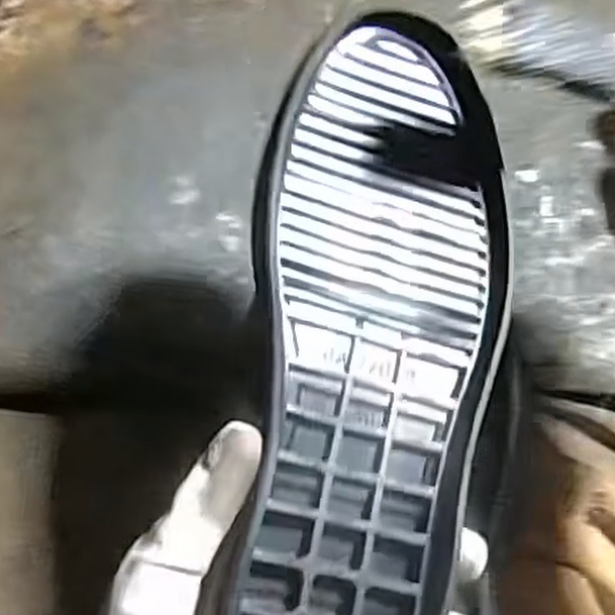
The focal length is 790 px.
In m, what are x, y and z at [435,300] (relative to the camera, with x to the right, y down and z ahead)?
(0.050, -0.003, 0.307)

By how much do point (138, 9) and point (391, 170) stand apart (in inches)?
14.93

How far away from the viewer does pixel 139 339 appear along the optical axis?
0.50 metres

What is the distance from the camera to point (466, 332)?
304mm

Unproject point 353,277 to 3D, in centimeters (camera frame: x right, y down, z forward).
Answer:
(1.8, -1.1, 30.3)

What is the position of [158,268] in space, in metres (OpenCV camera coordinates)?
(-0.096, -0.025, 0.514)

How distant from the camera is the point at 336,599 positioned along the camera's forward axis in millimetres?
274

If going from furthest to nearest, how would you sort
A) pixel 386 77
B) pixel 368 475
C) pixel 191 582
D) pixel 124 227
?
1. pixel 124 227
2. pixel 386 77
3. pixel 368 475
4. pixel 191 582

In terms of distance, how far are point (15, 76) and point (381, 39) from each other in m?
0.38

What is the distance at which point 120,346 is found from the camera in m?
0.50

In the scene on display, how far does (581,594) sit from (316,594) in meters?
0.25

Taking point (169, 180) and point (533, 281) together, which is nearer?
point (533, 281)

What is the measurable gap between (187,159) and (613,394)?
1.036 feet

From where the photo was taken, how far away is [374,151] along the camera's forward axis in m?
0.32

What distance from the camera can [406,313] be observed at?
30.4cm

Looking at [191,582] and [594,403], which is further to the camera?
[594,403]

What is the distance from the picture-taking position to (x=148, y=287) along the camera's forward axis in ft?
1.67

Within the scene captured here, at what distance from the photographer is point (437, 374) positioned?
29.7 cm

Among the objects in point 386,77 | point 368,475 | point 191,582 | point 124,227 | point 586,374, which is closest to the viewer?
point 191,582

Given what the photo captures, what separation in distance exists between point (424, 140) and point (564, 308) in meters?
0.21

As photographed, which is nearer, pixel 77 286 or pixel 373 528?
pixel 373 528

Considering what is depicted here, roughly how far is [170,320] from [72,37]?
24.6 centimetres

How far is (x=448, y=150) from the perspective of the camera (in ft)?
1.05
